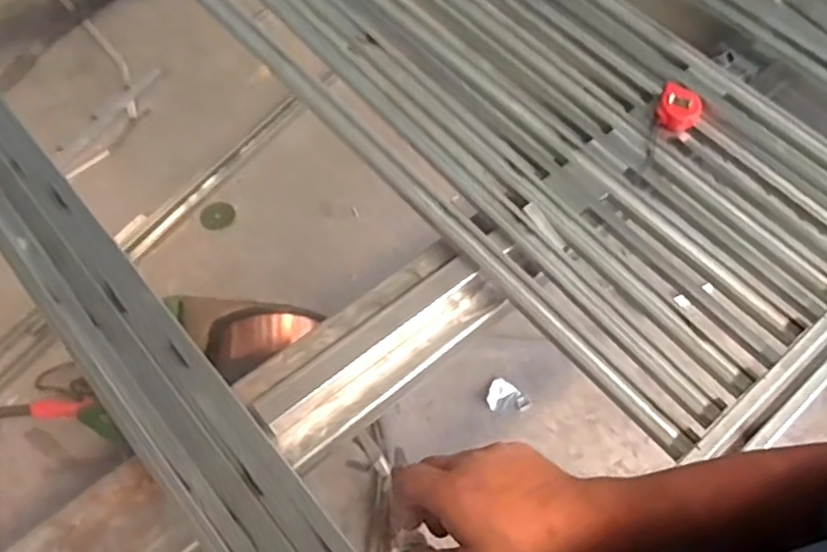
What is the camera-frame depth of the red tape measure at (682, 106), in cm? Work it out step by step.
Edge pixels: (687, 87), (668, 135)
Real span across the line of sight ≈ 8.1 cm
Span in pixels = √((687 − 668)² + (135 − 87)²) = 52 px
Focal length ≈ 680 px
Depth = focal length × real span / span in pixels = 680 × 8.1 / 52 = 105.9 cm
